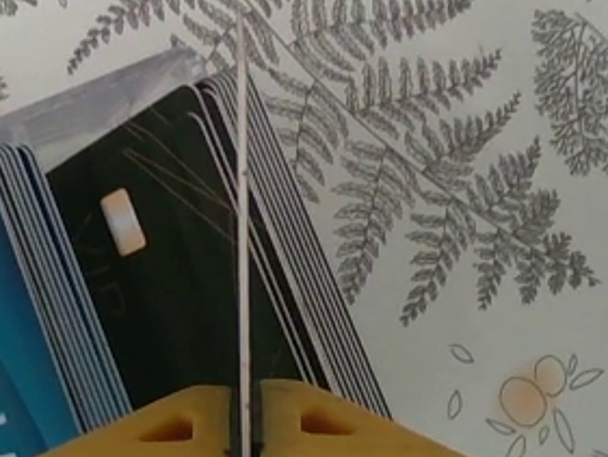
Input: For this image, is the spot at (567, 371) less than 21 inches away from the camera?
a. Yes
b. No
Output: a
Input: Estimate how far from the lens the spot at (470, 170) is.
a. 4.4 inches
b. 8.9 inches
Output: b
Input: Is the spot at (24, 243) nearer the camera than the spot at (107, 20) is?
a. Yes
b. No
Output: a
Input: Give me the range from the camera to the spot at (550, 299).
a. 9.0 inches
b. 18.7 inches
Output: a
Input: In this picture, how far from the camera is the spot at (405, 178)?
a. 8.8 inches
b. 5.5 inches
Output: a
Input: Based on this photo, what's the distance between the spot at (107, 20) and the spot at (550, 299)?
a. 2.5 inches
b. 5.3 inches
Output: b
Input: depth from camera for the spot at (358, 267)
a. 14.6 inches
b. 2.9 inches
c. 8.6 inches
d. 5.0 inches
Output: c
